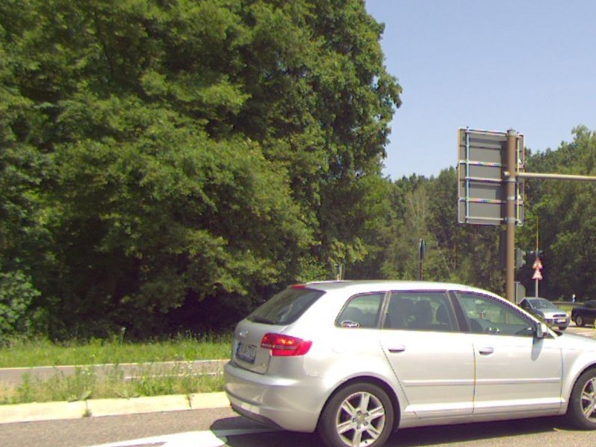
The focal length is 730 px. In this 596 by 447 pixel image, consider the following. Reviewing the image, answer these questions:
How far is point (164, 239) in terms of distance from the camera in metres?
23.4

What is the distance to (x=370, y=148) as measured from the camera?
32962mm

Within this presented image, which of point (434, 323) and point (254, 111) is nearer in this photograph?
point (434, 323)

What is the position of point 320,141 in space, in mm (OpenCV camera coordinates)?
(923, -2980, 28442)

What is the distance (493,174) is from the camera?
23.0 m

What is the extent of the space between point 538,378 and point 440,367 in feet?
3.64

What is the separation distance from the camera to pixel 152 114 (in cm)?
2241

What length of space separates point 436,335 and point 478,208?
17392 mm

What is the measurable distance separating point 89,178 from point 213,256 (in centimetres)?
408

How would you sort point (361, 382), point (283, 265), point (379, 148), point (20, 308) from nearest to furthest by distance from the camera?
point (361, 382) < point (20, 308) < point (283, 265) < point (379, 148)

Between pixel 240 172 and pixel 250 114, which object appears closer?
pixel 240 172

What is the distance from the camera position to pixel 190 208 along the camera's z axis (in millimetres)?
23471

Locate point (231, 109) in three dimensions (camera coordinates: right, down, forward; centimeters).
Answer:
(-209, -360, 2554)

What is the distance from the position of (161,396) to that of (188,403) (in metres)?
0.31

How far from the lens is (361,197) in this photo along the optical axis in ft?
119

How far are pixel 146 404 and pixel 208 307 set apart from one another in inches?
927

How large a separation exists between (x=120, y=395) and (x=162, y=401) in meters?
0.42

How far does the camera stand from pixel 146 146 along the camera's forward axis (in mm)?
22647

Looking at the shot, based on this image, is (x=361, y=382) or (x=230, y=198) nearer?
(x=361, y=382)

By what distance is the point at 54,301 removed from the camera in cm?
2624

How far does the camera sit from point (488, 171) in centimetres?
2304

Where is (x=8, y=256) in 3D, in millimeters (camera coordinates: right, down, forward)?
(-8757, 1063, 25006)

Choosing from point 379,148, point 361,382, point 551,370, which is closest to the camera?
point 361,382
